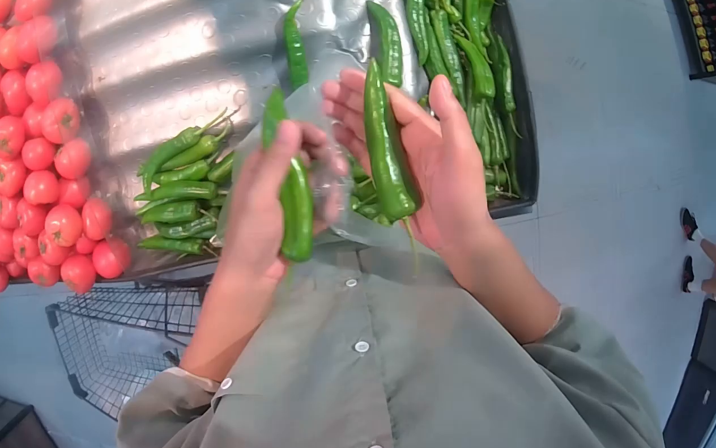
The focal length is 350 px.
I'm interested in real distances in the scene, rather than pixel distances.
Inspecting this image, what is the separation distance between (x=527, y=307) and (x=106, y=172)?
64.6cm

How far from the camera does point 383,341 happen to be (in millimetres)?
284

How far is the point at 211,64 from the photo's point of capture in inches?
16.50

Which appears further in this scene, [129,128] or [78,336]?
[78,336]

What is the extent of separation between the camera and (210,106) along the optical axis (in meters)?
0.453

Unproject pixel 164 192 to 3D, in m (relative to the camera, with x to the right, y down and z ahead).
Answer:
(-0.307, -0.047, 0.494)

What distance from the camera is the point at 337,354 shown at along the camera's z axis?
271mm

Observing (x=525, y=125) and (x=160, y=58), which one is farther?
(x=525, y=125)

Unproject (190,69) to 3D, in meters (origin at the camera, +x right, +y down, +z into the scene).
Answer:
(-0.237, -0.216, 0.419)

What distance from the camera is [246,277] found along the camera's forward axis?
0.847 feet

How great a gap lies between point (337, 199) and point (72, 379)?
1.252 meters

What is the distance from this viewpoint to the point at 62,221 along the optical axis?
405 mm

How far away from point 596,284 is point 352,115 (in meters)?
1.861

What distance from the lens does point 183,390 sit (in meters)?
0.295

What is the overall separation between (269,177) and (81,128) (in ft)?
1.518

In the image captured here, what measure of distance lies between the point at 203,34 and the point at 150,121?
0.164 m

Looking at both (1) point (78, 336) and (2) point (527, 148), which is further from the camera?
(1) point (78, 336)

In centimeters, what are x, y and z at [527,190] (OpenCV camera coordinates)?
(29.2, -5.6, 55.2)

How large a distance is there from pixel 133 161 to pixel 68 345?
0.890 meters

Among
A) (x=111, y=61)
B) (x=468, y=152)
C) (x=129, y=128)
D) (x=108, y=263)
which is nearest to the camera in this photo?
(x=468, y=152)

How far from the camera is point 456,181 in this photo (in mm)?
225

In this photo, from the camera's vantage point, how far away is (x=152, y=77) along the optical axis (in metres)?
0.416

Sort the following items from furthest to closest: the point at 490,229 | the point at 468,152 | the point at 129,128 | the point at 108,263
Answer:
the point at 108,263
the point at 129,128
the point at 490,229
the point at 468,152
